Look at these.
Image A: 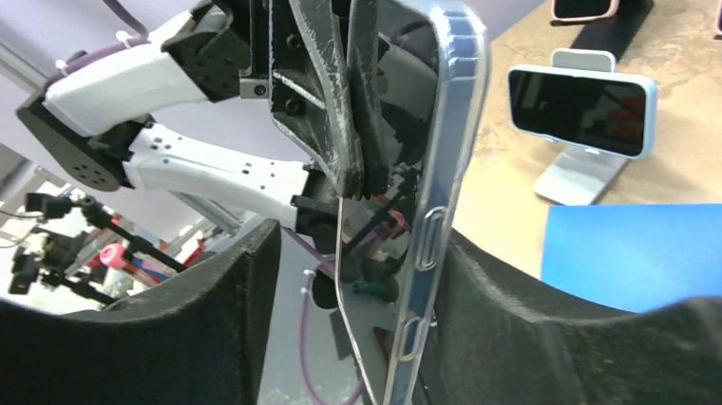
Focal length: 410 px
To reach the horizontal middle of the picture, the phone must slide left.
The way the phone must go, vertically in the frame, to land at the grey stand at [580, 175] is down.
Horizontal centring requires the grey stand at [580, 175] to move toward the left.
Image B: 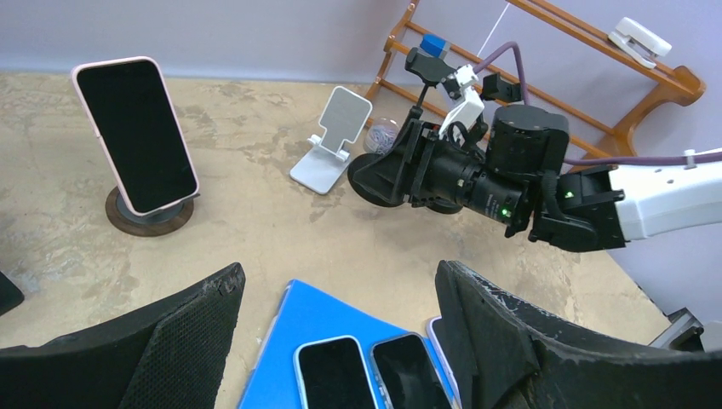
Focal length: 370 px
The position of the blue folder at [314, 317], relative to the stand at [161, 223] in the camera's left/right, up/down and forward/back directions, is 18.1 centimeters to the right, 10.6 centimeters down and 1.0 centimeters back.
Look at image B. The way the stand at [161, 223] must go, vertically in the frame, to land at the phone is up.
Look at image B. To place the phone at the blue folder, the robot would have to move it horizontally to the right in the image.
